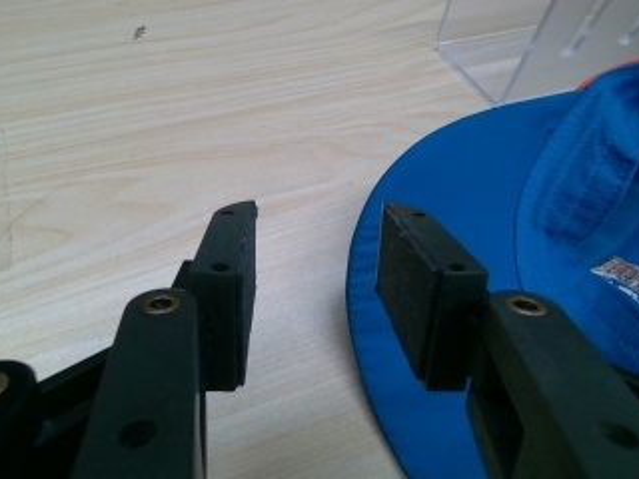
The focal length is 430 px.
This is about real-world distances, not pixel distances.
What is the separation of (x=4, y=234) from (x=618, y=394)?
0.632ft

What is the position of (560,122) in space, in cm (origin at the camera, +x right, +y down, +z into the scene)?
(9.1, -4.5, 17.1)

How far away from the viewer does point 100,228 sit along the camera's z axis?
0.167m

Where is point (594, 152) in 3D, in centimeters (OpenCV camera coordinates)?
(10.0, -3.2, 16.4)

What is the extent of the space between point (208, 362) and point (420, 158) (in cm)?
9.5

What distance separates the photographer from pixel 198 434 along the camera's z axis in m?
0.052

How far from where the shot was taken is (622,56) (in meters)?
0.245

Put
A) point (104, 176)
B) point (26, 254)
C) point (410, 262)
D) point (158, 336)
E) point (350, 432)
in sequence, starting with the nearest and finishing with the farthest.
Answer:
point (158, 336) < point (410, 262) < point (350, 432) < point (26, 254) < point (104, 176)

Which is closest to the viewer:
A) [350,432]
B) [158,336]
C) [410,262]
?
[158,336]

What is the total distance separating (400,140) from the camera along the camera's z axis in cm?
21.7

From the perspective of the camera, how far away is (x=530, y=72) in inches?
8.85

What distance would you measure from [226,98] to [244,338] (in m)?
0.172

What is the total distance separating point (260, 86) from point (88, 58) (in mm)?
99

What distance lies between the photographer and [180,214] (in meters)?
0.176

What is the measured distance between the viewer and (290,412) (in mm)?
135

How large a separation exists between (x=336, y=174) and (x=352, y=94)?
0.204 ft

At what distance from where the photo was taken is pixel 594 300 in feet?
0.517

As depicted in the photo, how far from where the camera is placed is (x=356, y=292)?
0.133m

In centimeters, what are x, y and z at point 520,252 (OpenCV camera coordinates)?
(7.4, 0.5, 16.5)

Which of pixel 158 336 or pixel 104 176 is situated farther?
pixel 104 176

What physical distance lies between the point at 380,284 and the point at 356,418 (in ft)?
0.166

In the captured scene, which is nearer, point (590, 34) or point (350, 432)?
point (350, 432)

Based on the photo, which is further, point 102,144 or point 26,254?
point 102,144
